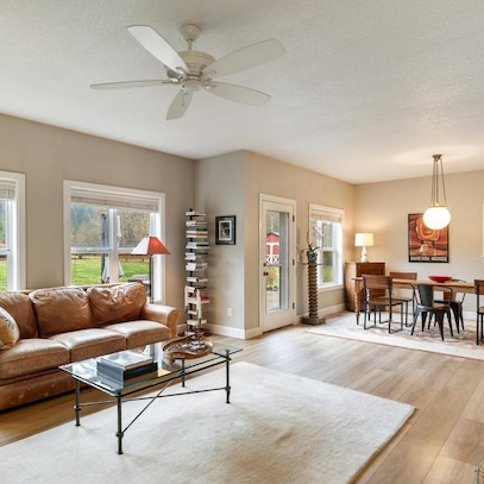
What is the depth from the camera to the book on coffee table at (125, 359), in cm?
252.9
